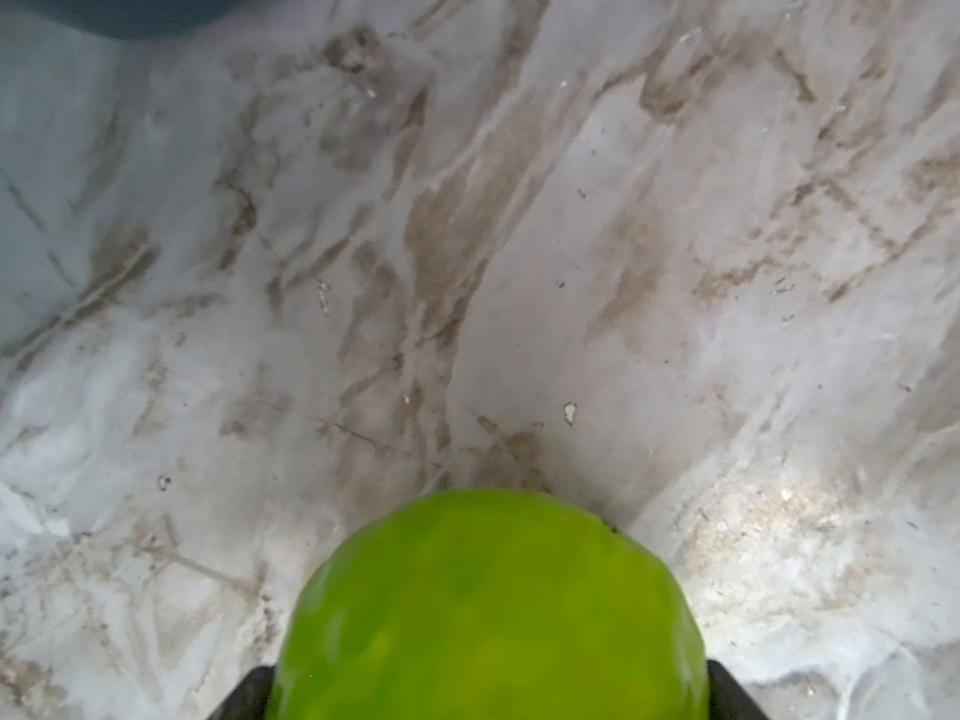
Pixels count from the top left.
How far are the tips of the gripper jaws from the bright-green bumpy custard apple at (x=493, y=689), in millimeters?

Approx. 35 millimeters

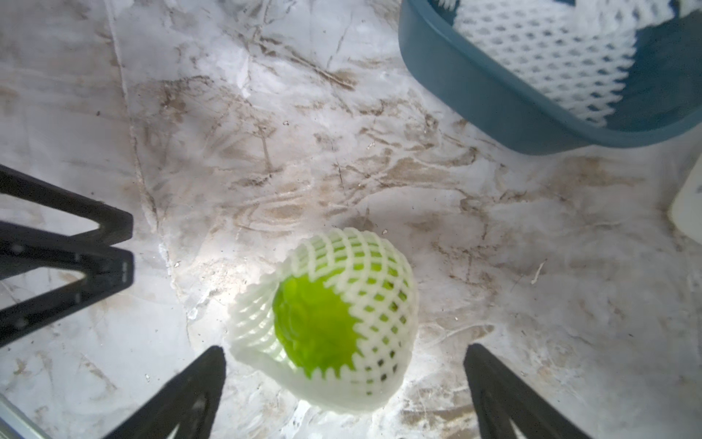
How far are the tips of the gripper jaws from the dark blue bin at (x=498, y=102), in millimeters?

Approx. 138 millimeters

